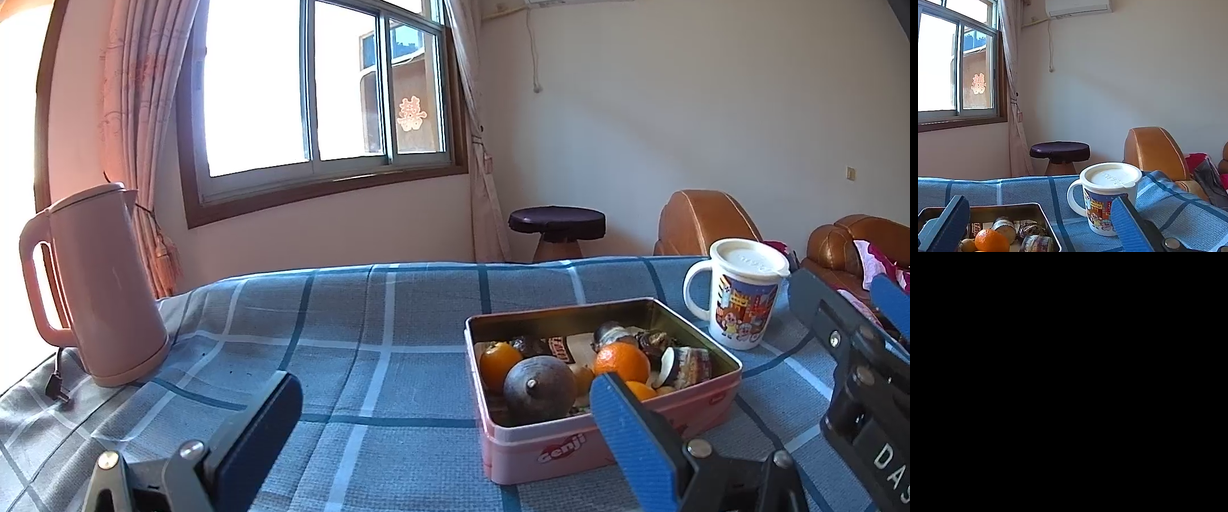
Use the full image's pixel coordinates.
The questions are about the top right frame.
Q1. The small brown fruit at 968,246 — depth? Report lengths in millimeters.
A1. The depth of the small brown fruit at 968,246 is 227 millimeters.

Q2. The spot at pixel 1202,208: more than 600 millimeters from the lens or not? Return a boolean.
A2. false

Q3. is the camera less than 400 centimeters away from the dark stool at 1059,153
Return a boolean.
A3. true

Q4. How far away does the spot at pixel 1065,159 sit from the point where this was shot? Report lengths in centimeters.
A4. The camera sees the spot at pixel 1065,159 at a depth of 202.7 centimeters.

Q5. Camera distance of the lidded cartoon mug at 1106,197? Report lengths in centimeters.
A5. The distance between the lens and the lidded cartoon mug at 1106,197 is 29.2 centimeters.

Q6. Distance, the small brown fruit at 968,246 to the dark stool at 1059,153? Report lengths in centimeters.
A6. The real-world distance between the small brown fruit at 968,246 and the dark stool at 1059,153 is approximately 176.1 centimeters.

